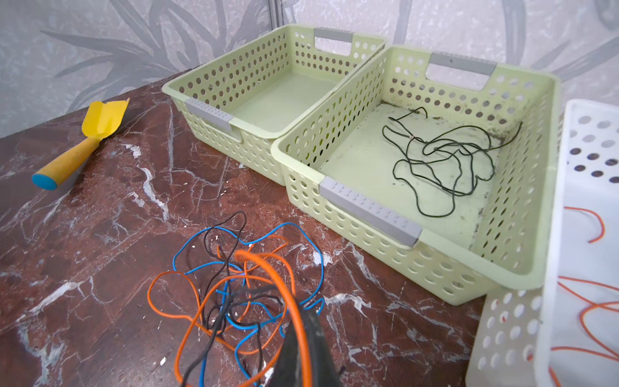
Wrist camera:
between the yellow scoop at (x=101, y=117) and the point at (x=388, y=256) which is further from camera the yellow scoop at (x=101, y=117)
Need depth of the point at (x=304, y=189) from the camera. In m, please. approx. 0.221 m
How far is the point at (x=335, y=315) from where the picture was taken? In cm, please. approx. 19.4 cm
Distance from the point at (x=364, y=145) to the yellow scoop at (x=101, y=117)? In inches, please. approx. 18.4 in
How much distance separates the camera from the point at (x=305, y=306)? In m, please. approx. 0.199 m
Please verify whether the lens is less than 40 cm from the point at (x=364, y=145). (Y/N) Y
